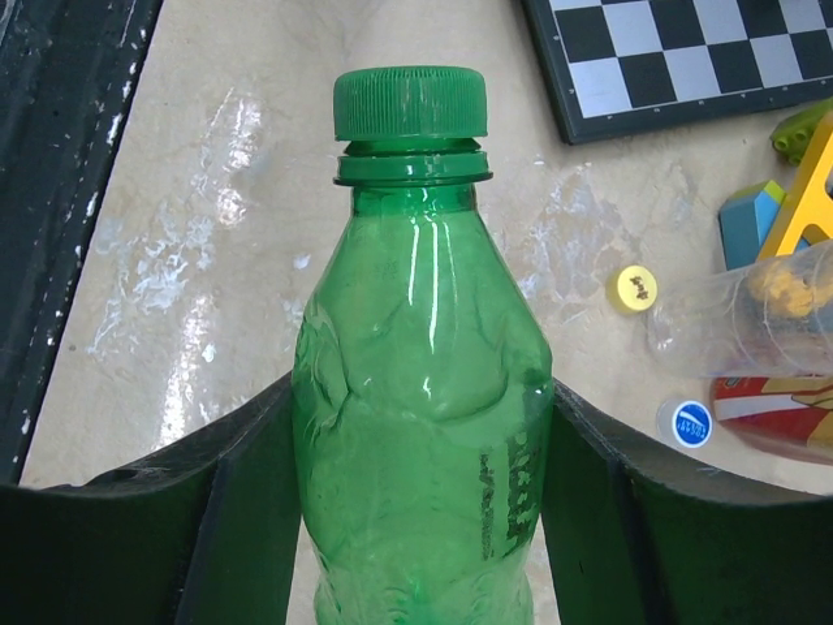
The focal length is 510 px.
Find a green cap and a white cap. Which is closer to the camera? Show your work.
Green cap: pixel (421, 100), depth ~ 8.7 cm
White cap: pixel (683, 419), depth ~ 31.4 cm
Compare the depths: 8.7 < 31.4
Closer to the camera: green cap
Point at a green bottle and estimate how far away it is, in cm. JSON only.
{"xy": [423, 378], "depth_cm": 9.4}
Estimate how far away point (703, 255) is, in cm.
34.7
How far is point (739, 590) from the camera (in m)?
0.053
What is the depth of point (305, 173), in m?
0.294
